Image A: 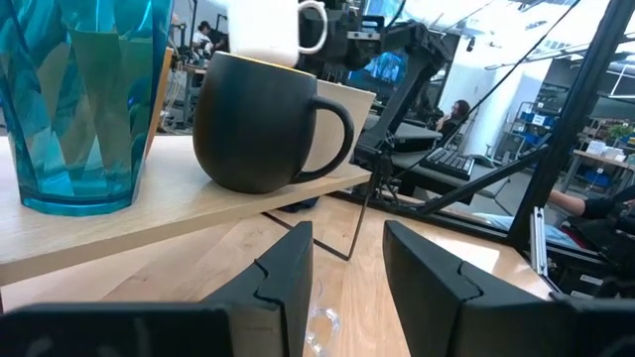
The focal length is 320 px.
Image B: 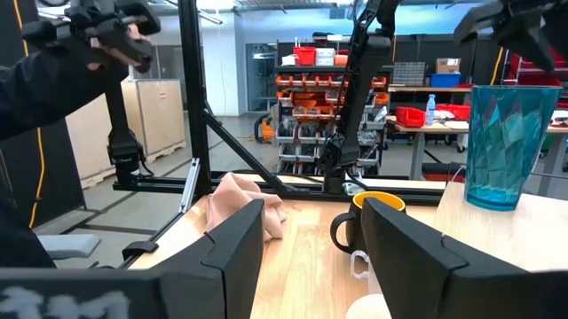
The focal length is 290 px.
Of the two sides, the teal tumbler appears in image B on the right.
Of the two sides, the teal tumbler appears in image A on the left.
